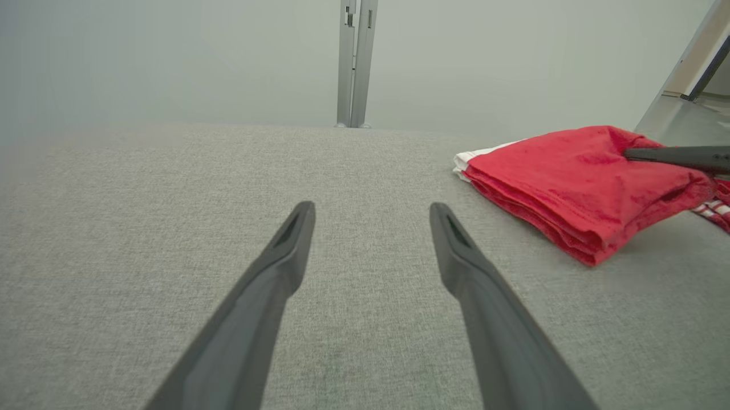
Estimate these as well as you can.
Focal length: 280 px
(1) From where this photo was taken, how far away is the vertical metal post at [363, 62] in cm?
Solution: 66.1 centimeters
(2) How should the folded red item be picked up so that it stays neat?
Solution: Grip all of its layers together and lift it slowly so it doesn't unfold.
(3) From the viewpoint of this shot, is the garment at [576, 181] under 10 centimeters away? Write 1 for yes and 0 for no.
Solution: 0
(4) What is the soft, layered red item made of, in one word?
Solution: fabric
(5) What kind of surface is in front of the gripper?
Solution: A flat, grey textured surface
